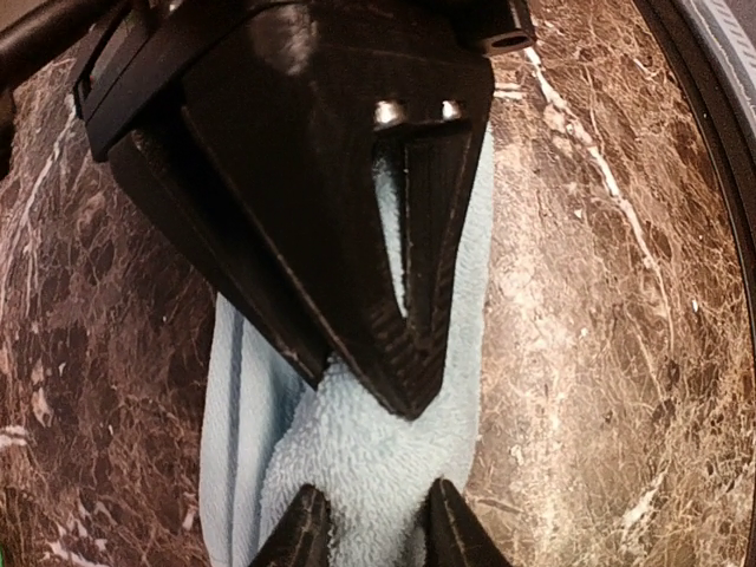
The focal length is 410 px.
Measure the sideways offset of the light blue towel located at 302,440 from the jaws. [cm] That's 1.7 centimetres left.
